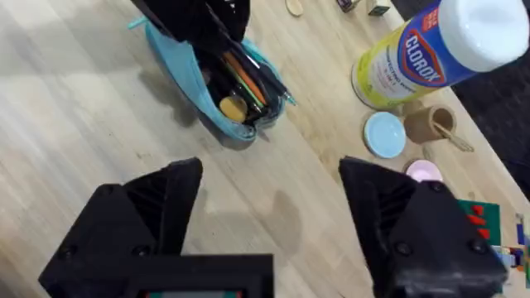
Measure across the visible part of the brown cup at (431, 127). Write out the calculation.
True span ~ 5.5 cm
Endpoints: (426, 107), (434, 139)
Apparent span = sqrt((434 - 426)**2 + (139 - 107)**2) = 33 px
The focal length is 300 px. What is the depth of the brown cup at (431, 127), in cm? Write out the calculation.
Depth = focal length * true span / apparent span = 300 * 5.5 / 33 = 50.0 cm
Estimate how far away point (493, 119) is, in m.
1.833
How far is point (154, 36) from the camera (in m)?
0.406
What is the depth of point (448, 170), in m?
0.561
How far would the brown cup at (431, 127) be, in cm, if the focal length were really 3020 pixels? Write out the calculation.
Depth = focal length * true span / apparent span = 3020 * 5.5 / 33 = 503.3 cm
